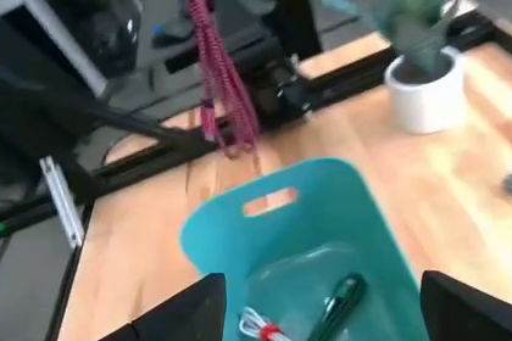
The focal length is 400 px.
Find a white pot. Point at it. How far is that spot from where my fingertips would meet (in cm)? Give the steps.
Where the fingertips would meet: at (328, 286), depth ≈ 10.9 cm
White pot: at (430, 104), depth ≈ 50.6 cm
Forward = object depth - fingertip depth = 50.6 - 10.9 = 39.7 cm
Right of the fingertips ≈ 17.1 cm
Down from the fingertips ≈ -16.8 cm
Straight-line distance = √(forward² + right² + down²) = √(39.7² + 17.1² + (-16.8)²) = 46.4 cm
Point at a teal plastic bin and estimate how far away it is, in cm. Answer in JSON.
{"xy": [284, 251], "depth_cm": 46.0}
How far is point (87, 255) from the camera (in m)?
0.617
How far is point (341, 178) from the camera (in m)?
0.385
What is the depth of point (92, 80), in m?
3.239
